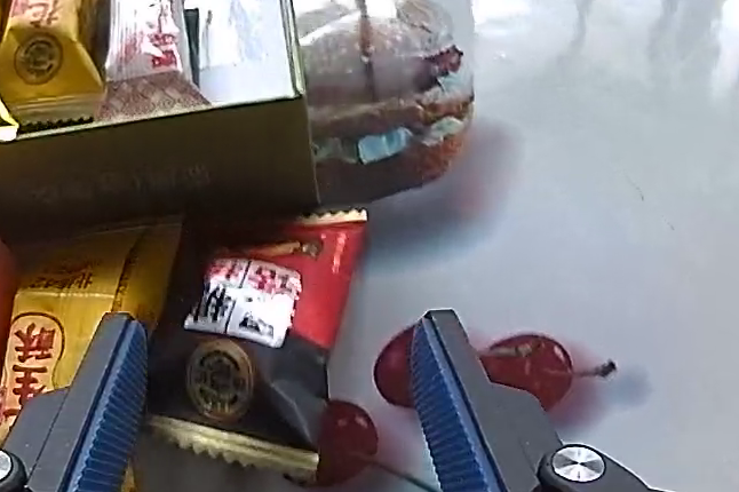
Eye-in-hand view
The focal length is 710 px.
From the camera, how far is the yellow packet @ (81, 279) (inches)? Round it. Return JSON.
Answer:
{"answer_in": 5}
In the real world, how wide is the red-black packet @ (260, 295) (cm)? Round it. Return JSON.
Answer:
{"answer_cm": 3}
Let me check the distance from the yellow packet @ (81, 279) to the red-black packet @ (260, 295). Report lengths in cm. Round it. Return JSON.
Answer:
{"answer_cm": 4}
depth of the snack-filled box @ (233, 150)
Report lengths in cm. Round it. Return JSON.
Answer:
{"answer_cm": 14}
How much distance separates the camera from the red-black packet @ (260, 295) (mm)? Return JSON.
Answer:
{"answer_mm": 129}
